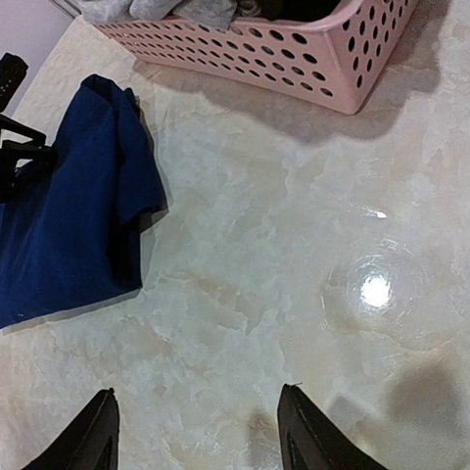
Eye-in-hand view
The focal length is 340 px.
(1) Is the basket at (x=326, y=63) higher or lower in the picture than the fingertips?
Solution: Higher
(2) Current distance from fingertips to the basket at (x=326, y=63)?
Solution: 16.5cm
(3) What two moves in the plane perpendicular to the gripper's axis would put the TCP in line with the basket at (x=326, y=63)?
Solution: Right 6.7cm; up 10.5cm
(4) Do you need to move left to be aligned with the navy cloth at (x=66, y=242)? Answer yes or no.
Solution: Yes
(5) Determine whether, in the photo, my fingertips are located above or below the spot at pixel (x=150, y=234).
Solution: Below
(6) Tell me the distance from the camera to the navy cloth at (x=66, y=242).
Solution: 24.1cm
